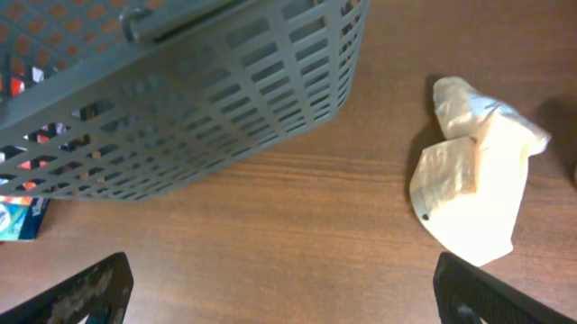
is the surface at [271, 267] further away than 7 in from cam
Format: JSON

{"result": true}

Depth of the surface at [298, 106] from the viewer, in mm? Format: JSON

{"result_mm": 301}

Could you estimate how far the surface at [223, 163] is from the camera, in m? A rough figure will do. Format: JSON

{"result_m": 0.39}

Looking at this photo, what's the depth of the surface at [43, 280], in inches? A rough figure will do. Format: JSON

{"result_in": 17}

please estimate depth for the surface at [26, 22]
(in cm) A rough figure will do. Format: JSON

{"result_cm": 34}

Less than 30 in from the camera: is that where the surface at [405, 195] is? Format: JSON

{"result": true}

